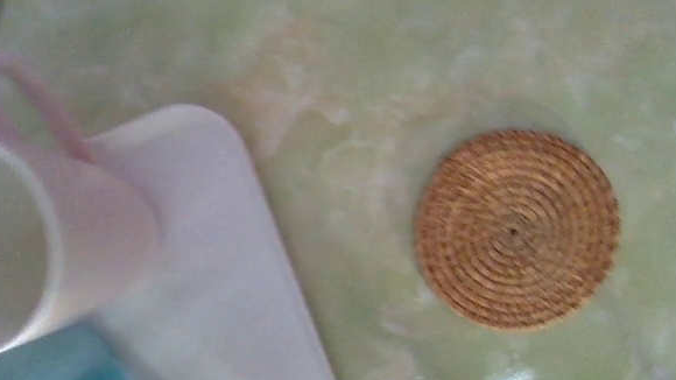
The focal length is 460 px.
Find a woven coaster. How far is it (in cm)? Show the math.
Location: (519, 211)
Opposite edges: (419, 215), (617, 245)
Size in pixels = sqrt((617 - 419)**2 + (245 - 215)**2) = 200 px
Real size ~ 10.6 cm
Depth = focal length * real size / size in pixels = 460 * 10.6 / 200 = 24.4 cm
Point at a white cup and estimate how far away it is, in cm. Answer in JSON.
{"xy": [63, 234], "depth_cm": 15.6}
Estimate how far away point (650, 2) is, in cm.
23.2
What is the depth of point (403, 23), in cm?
24.1
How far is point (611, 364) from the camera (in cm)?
24.7
